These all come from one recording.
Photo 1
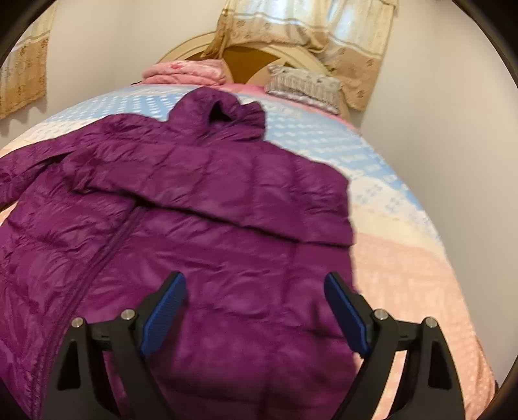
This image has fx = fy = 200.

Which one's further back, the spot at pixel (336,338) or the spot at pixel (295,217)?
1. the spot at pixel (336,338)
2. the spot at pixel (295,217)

2

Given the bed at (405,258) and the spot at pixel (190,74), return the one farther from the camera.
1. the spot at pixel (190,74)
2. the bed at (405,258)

1

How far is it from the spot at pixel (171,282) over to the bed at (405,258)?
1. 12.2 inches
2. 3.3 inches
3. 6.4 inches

1

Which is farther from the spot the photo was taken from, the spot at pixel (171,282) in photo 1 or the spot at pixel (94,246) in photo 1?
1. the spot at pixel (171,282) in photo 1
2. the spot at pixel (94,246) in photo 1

2

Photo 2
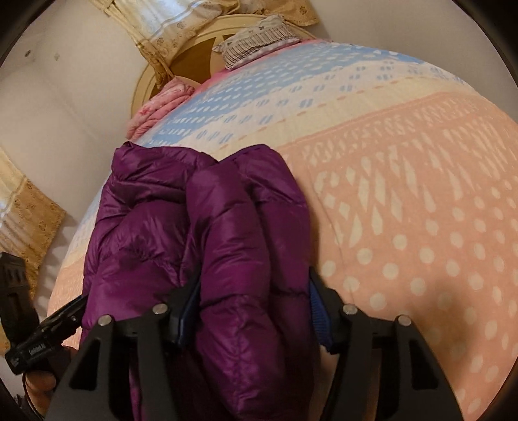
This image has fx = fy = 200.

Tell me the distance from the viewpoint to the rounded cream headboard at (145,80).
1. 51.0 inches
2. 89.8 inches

1

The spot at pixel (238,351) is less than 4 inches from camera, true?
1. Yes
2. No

1

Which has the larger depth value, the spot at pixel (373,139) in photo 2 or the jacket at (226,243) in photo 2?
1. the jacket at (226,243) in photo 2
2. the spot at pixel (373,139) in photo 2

2

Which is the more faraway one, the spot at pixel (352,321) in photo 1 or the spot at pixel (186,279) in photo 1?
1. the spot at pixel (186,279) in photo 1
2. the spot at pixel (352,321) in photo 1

1

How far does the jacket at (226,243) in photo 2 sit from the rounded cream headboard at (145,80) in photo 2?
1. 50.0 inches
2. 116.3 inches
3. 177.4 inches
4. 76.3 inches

4

